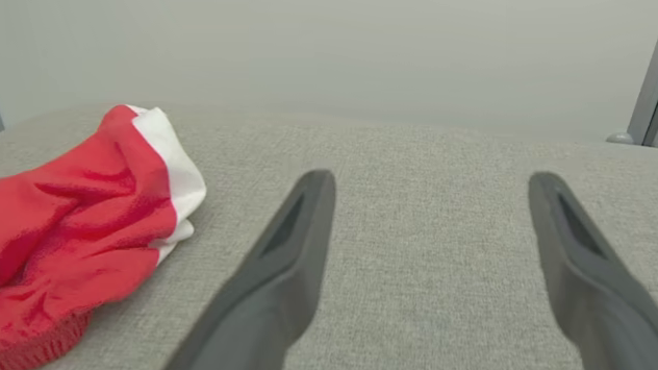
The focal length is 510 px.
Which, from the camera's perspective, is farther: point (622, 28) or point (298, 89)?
point (298, 89)

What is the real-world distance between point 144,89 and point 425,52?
41.7cm

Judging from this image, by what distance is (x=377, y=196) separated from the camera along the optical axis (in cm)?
32.1

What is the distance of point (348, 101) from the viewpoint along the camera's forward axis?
2.418 feet

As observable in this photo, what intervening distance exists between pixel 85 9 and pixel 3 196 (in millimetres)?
583

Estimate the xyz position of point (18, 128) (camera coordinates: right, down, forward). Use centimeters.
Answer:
(-23.6, -4.5, 45.0)

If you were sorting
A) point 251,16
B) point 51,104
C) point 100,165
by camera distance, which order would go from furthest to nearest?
point 51,104, point 251,16, point 100,165

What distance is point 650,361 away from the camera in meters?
0.059

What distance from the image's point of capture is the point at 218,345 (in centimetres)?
7.2

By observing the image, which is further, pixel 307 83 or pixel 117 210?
pixel 307 83

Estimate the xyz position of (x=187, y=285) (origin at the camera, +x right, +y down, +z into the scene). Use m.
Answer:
(-0.065, 0.047, 0.266)

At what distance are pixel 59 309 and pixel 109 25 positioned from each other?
24.79 inches

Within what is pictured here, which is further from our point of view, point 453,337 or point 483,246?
point 483,246

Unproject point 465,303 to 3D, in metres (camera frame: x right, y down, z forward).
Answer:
(0.065, 0.057, 0.241)

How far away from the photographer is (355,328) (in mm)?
235

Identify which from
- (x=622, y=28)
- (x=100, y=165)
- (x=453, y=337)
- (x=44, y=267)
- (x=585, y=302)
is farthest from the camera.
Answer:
(x=622, y=28)

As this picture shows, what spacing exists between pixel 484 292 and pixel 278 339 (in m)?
0.190

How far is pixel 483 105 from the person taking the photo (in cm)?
68.7

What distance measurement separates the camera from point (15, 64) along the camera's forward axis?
2.772 feet

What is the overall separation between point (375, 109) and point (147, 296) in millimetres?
516

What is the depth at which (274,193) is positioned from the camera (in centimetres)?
32.6

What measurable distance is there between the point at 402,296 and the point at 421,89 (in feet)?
1.618

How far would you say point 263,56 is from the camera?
730 mm
